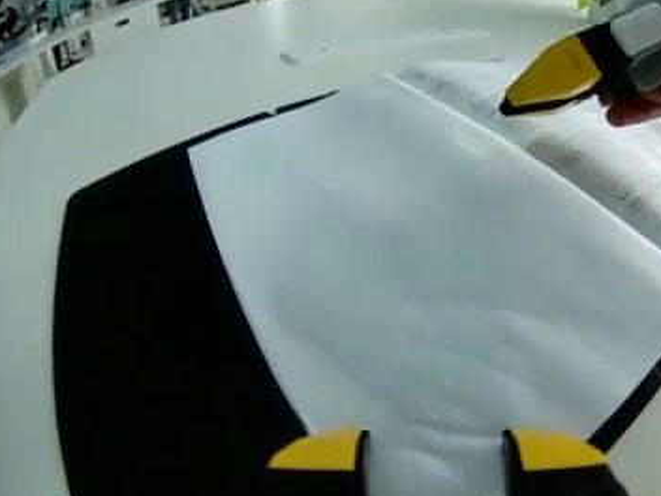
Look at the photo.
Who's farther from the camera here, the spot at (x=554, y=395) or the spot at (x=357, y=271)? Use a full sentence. Between the spot at (x=554, y=395) and the spot at (x=357, y=271), the one lying at greater depth is the spot at (x=357, y=271).
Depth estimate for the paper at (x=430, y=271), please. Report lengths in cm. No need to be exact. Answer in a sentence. The distance between the camera and the paper at (x=430, y=271) comes out to 17 cm.
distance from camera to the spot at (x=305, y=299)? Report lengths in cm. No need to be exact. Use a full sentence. The spot at (x=305, y=299) lies at roughly 17 cm from the camera.
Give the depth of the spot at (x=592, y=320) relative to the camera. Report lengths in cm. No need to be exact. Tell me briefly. The depth of the spot at (x=592, y=320) is 14 cm.
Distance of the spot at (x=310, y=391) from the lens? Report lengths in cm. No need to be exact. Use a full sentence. The spot at (x=310, y=391) appears at a camera distance of 14 cm.
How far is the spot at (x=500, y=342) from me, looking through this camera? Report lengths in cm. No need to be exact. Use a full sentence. The spot at (x=500, y=342) lies at roughly 14 cm from the camera.
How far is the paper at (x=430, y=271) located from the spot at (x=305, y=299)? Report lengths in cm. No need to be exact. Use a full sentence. Measured point to point, the paper at (x=430, y=271) and the spot at (x=305, y=299) are 6 cm apart.
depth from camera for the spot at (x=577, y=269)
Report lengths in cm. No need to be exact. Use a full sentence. The image puts the spot at (x=577, y=269) at a depth of 15 cm.
